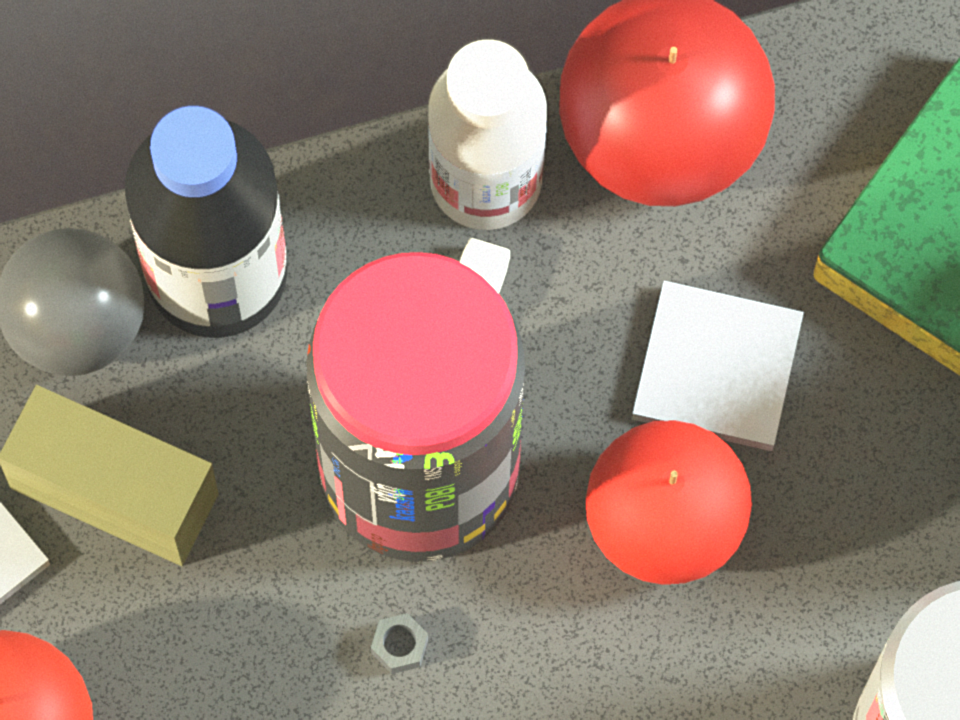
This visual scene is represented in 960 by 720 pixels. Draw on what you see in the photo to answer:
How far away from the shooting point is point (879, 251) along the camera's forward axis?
4.592 feet

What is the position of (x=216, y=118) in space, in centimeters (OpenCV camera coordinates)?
(-9.4, -8.7, 130.0)

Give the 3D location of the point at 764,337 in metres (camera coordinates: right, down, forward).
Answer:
(0.111, -0.009, 1.410)

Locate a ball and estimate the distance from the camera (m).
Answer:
(70, 302), 1.363 m

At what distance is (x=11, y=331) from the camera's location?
1376 millimetres

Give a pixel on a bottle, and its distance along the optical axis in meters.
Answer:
[486,137], 1.353 meters

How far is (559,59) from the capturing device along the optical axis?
213.4cm

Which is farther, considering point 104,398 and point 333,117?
point 333,117

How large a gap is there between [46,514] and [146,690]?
0.080m

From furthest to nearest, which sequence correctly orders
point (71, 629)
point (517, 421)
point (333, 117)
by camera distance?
point (333, 117) > point (71, 629) > point (517, 421)

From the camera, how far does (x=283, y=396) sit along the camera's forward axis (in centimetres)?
141.0

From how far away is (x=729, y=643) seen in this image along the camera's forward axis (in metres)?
1.381

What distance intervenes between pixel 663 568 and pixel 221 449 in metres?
0.182

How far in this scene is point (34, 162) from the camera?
2044 mm

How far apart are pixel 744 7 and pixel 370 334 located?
0.929m

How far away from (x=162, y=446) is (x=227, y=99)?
0.705m

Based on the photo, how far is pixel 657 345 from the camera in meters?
1.409

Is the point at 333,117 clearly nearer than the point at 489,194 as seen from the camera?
No

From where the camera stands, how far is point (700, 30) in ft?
4.519
